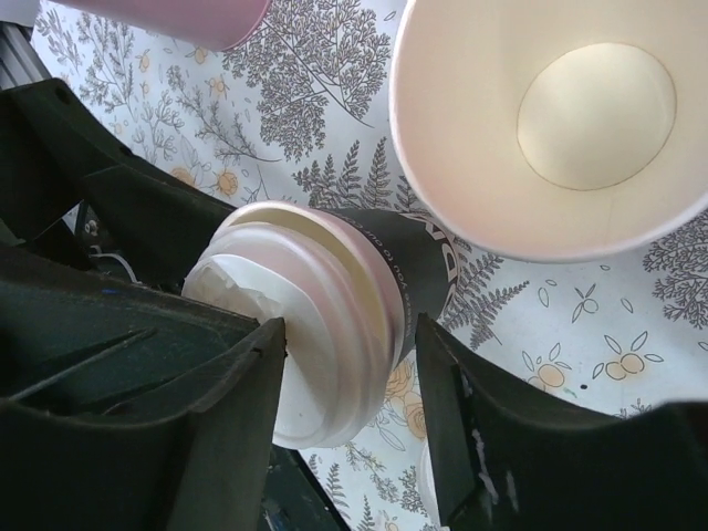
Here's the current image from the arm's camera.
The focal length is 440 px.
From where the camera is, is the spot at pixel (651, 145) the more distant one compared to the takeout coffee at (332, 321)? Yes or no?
yes
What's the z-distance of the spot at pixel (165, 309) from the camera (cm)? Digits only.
13.4
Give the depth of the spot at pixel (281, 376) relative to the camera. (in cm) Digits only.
14.4
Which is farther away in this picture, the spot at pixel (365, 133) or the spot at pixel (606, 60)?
spot at pixel (365, 133)
